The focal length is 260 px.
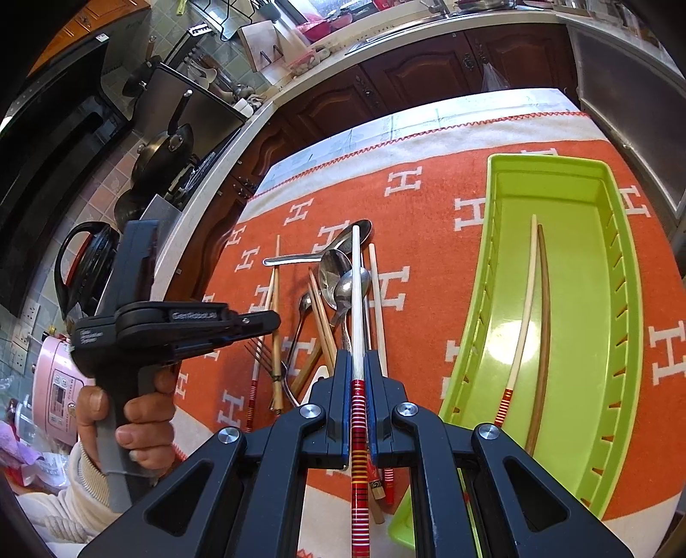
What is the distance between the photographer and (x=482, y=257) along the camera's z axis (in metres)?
0.15

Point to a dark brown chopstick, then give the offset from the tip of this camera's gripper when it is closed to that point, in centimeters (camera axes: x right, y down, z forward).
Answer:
(546, 326), offset (13.4, -1.5, 1.9)

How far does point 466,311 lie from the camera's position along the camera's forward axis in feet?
0.63

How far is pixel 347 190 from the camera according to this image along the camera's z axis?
0.35 m

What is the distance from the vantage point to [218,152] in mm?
704

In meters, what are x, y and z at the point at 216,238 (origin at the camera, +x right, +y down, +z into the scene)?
(-0.338, -0.140, 0.570)

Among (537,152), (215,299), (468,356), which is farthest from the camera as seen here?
(215,299)

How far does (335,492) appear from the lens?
17.2cm

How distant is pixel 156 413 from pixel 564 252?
33.5 cm

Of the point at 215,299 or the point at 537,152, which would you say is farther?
the point at 215,299

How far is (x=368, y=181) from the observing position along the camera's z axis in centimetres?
33.3

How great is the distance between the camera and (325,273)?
26.5cm

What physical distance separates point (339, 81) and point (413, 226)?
30.66 inches

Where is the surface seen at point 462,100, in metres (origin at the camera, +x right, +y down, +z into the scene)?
(0.188, -0.338, 0.335)

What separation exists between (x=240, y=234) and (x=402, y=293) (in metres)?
0.37

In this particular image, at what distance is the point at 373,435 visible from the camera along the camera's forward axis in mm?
74

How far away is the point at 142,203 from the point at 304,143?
658mm

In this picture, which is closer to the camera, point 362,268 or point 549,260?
point 549,260
